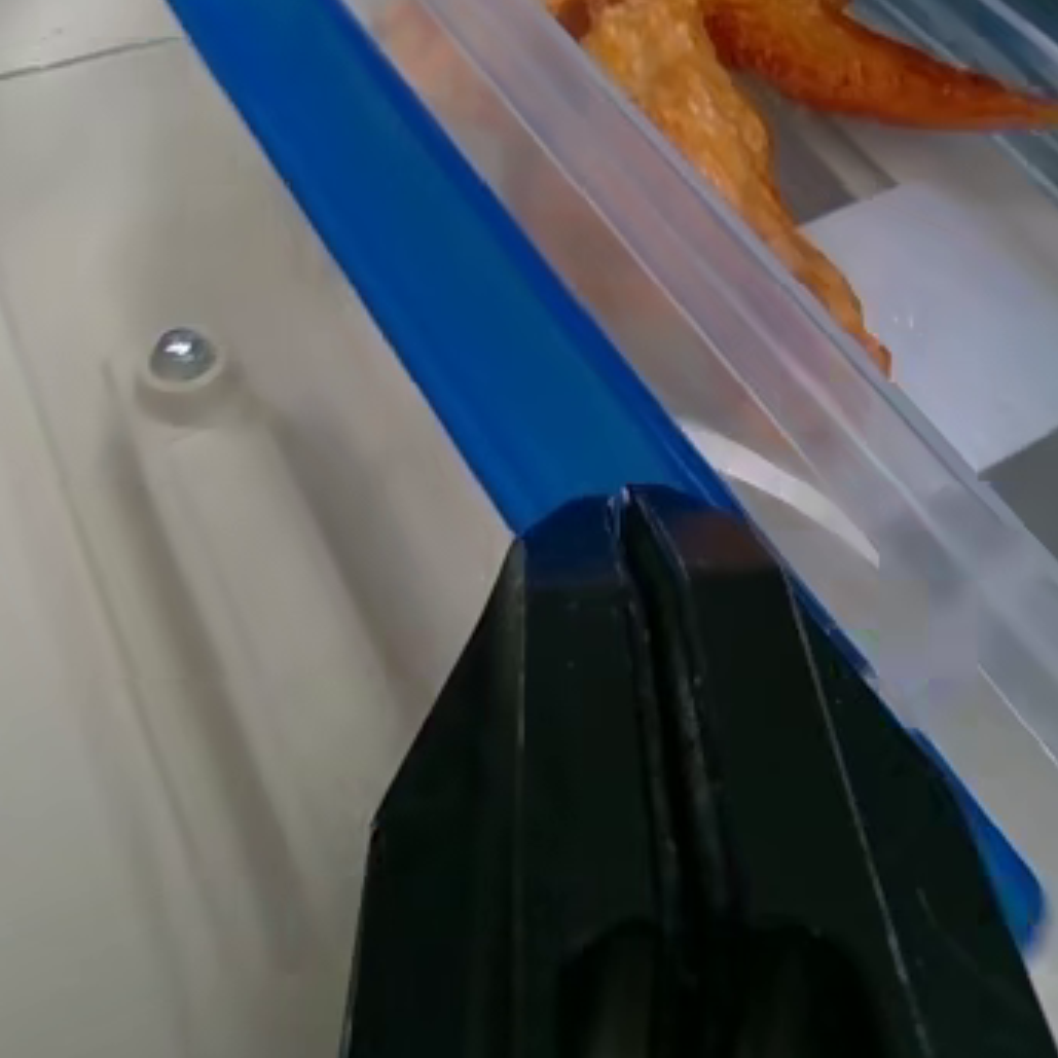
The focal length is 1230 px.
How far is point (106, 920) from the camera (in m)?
0.150
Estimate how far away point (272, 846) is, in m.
0.155
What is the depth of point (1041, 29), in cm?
22.8
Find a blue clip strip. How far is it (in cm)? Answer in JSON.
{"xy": [399, 266], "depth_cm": 13.1}
